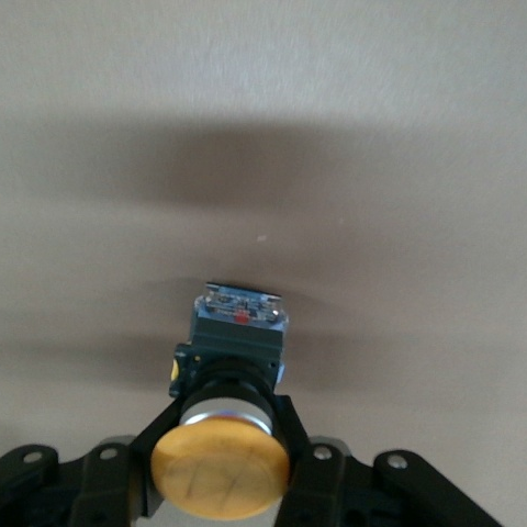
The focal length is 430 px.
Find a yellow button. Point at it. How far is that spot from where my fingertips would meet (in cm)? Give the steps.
Where the fingertips would meet: at (235, 419), depth ≈ 16.4 cm
Yellow button: at (217, 467), depth ≈ 11.6 cm
Ahead = object depth − fingertip depth = 11.6 − 16.4 = -4.8 cm
Right of the fingertips ≈ -0.2 cm
Down from the fingertips ≈ -0.5 cm
Straight-line distance = √(ahead² + right² + down²) = √((-4.8)² + (-0.2)² + (-0.5)²) = 4.8 cm
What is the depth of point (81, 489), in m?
0.09
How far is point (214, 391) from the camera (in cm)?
13.1
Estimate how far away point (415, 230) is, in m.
0.18
